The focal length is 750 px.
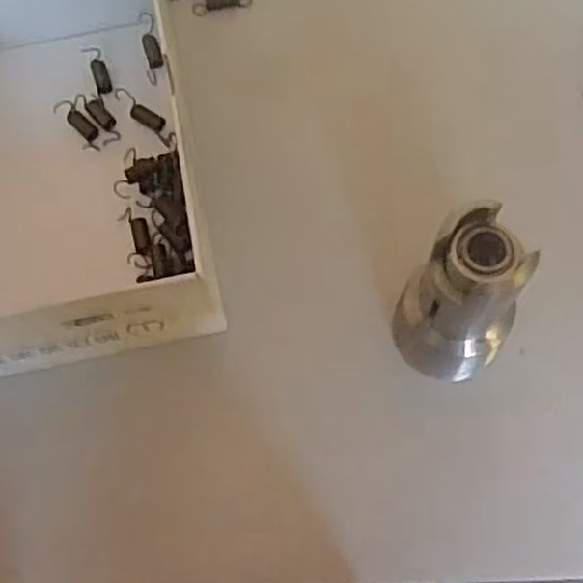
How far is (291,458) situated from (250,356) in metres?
0.050

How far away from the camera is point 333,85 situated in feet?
1.219

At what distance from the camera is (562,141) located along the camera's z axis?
359mm

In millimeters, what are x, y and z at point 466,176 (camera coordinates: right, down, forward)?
(83, -54, 355)

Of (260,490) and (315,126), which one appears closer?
(260,490)

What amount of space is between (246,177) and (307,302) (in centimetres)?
6.6

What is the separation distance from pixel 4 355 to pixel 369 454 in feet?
0.530

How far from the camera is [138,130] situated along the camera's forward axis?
0.374 meters

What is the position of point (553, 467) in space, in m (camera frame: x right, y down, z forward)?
(0.113, 0.076, 0.319)

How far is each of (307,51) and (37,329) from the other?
0.624 ft

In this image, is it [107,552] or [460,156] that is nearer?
[107,552]

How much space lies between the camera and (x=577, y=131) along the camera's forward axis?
36.0 cm

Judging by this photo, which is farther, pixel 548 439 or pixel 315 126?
pixel 315 126

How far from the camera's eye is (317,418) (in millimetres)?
337

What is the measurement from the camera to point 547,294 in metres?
0.339

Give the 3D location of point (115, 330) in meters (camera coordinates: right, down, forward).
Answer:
(-0.074, 0.016, 0.314)

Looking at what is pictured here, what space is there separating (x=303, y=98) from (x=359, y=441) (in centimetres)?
16.7

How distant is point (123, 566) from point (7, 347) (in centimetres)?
10.5

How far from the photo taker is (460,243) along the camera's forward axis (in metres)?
0.257

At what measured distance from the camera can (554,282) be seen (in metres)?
0.340

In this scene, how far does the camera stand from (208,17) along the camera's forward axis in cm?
39.6
